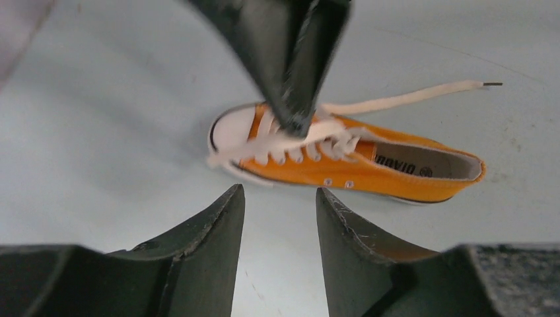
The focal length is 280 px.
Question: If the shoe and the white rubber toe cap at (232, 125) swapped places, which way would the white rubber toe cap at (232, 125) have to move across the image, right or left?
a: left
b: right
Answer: b

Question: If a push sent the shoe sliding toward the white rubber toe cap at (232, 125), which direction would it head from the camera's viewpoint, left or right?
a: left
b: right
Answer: a

